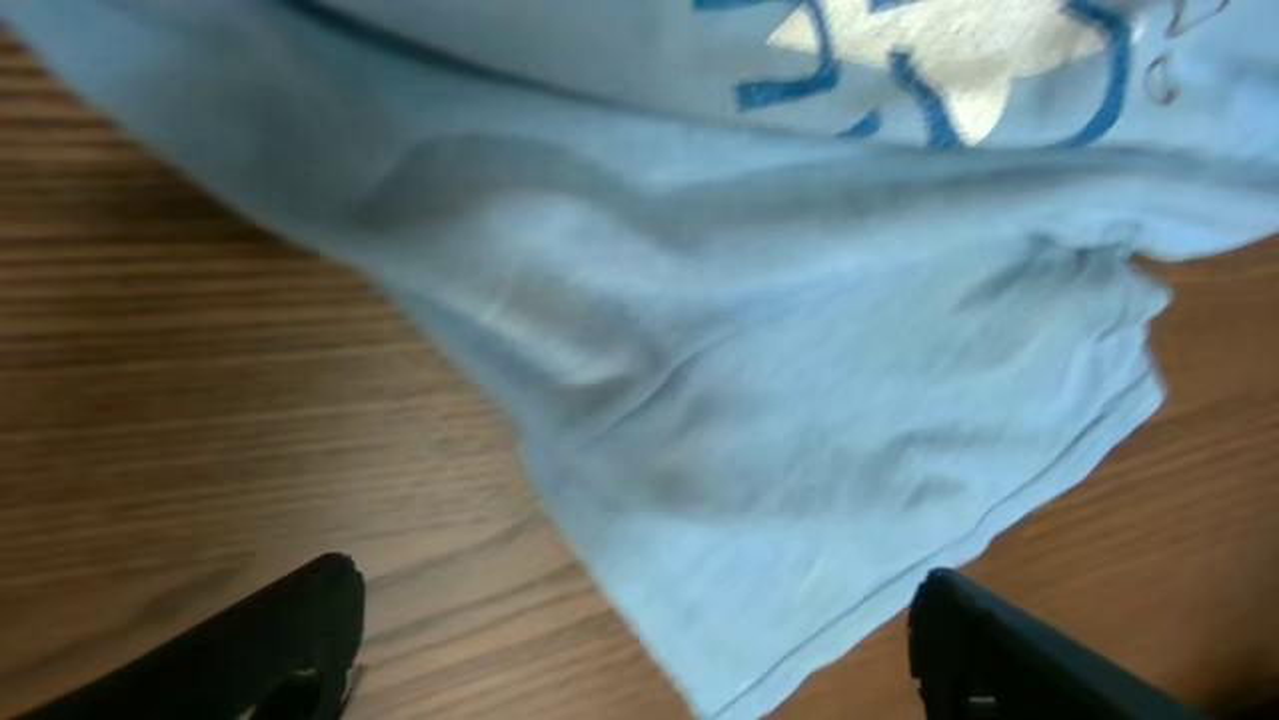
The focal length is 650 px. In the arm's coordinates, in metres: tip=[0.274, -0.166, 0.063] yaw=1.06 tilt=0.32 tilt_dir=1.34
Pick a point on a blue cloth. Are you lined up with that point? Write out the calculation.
Blue cloth: at (796, 331)
Where the gripper would land: (546, 393)
Error right in the picture ≈ 0.068 m
Error up in the picture ≈ 0.011 m
Picture right, in the arm's axes = (cos(yaw), sin(yaw)) = (cos(1.06), sin(1.06)) = (0.489, 0.872)
Picture up, in the arm's axes = (-sin(yaw), cos(yaw)) = (-0.872, 0.489)
Move = error right × picture right + error up × picture up = 0.068 × (0.489, 0.872) + 0.011 × (-0.872, 0.489) = (0.024, 0.065) m
Goal = tip + move = (0.274, -0.166) + (0.024, 0.065) = (0.298, -0.101) m
Length of the move = √(0.024² + 0.065²) = 0.069 m
Lined up (within 0.02 m)? 0.069 ≥ 0.02, so no
